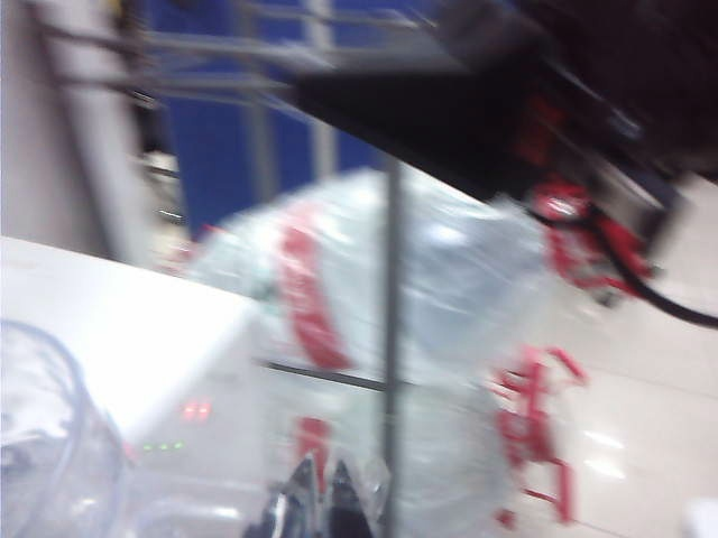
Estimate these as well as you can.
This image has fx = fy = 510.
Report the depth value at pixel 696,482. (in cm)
Roughly 114.3cm.
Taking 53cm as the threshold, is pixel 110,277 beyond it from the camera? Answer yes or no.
no
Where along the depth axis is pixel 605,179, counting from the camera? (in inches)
I'd say 6.9in.
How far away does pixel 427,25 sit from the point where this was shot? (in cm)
I'd say 19.7cm.
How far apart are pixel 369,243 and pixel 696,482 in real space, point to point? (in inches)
Straight line: 43.1in.
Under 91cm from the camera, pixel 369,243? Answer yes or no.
yes
